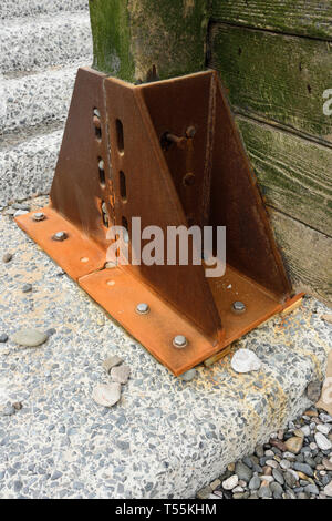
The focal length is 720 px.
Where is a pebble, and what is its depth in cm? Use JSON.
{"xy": [29, 337], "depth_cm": 123.7}
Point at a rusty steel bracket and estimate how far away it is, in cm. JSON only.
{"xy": [165, 191], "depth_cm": 115.3}
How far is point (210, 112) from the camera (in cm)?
119.3
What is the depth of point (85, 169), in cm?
136.6
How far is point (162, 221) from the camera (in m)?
1.189
